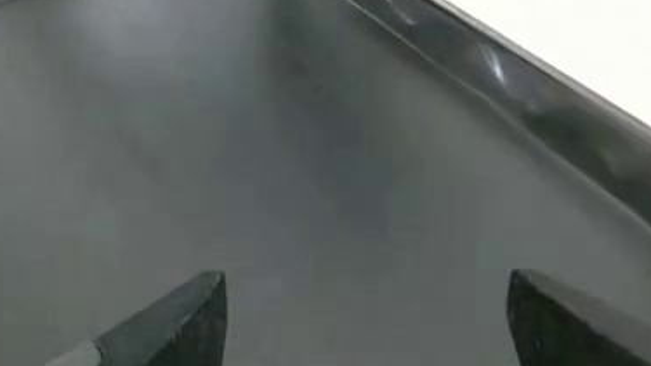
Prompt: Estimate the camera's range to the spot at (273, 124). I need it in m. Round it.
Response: It's about 0.26m away.

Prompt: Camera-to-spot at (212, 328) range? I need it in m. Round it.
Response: Depth: 0.09m.

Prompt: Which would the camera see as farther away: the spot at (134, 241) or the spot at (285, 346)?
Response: The spot at (134, 241) is the more distant one.

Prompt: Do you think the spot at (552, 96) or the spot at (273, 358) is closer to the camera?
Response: The spot at (273, 358) is closest.

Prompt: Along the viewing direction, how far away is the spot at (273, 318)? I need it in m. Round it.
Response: It's roughly 0.19m from the lens.

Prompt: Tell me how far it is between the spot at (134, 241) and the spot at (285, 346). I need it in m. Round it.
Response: ~0.08m

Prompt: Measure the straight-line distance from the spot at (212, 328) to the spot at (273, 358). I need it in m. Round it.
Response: The distance is about 0.09m.

